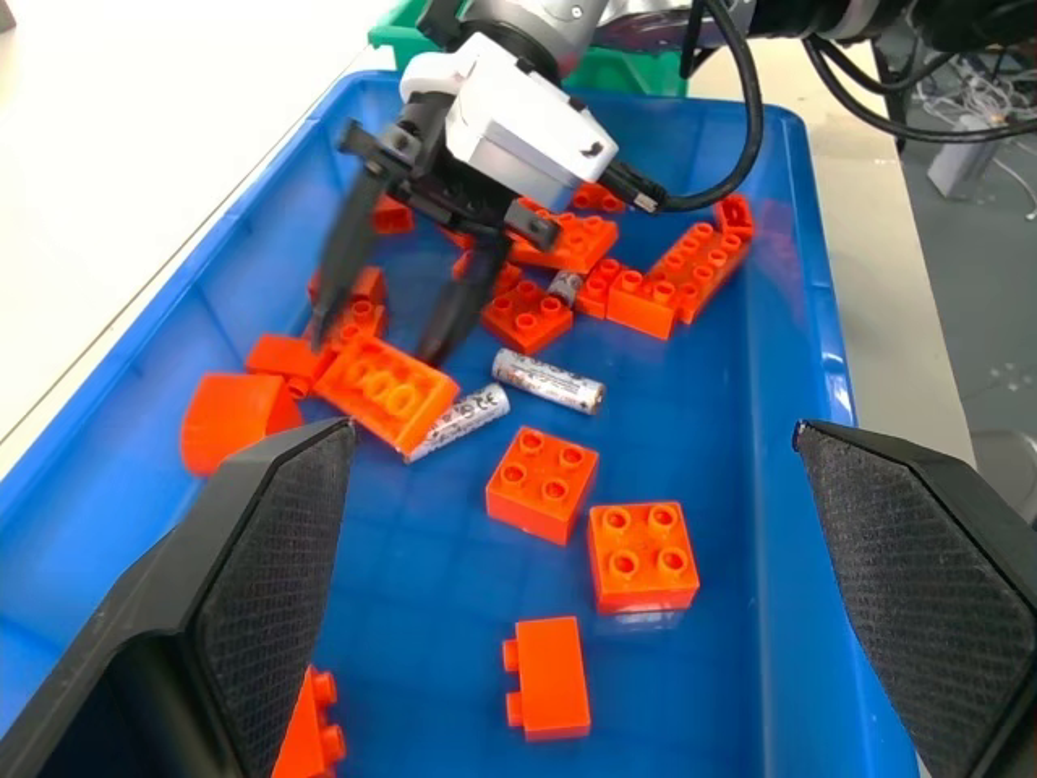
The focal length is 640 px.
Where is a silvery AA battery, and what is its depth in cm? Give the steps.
Location: (527, 373)
Edge pixels: (493, 362), (601, 401)
Size in the image = sqrt((601 - 493)^2 + (401 - 362)^2) = 115 px
Real size: about 4.6 cm
Distance = focal length * real size / size in the image = 640 * 4.6 / 115 = 25.6 cm
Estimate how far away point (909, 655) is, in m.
0.073
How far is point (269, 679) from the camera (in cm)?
6.9
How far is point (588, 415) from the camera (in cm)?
25.5
